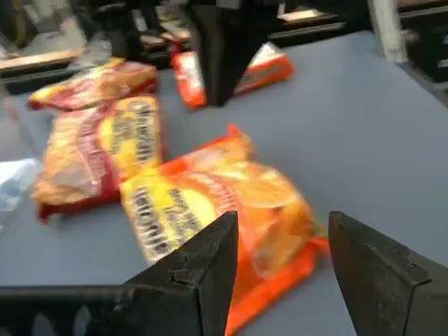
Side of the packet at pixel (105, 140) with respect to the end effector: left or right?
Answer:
left
